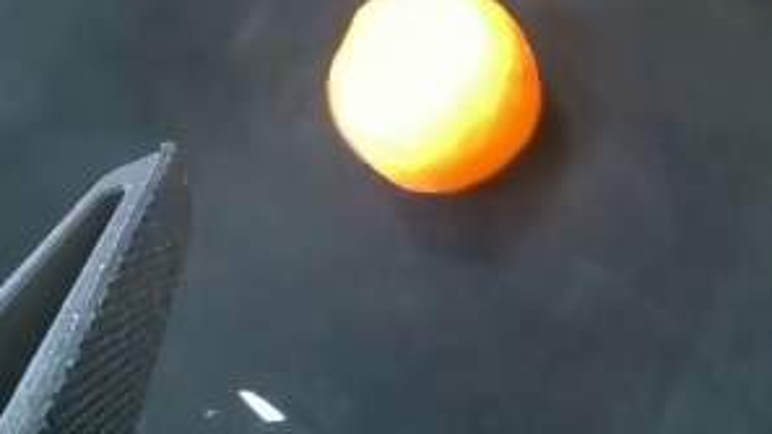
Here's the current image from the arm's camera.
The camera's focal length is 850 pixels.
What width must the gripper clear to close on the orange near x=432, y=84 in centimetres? 7.6 centimetres
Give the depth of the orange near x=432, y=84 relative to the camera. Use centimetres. 28.5 centimetres
